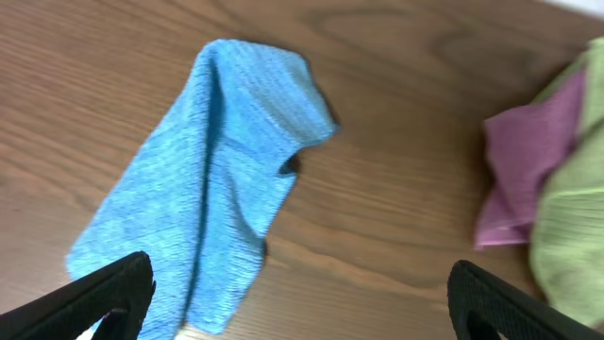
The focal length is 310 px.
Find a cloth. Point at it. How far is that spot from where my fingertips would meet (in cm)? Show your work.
Where the fingertips would meet: pixel (298, 281), depth ≈ 9.5 cm
Cloth: pixel (192, 204), depth ≈ 26.5 cm
Ahead = object depth − fingertip depth = 26.5 − 9.5 = 17.0 cm
Right of the fingertips ≈ -9.2 cm
Down from the fingertips ≈ -0.4 cm
Distance = √(ahead² + right² + down²) = √(17.0² + (-9.2)² + (-0.4)²) = 19.3 cm
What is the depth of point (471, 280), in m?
0.084
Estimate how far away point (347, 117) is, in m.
0.306
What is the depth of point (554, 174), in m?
0.266
